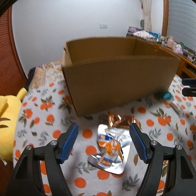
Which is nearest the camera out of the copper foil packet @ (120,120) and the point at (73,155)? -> the point at (73,155)
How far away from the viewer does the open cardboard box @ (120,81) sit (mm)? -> about 161 millimeters
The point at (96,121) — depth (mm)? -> about 192 millimeters
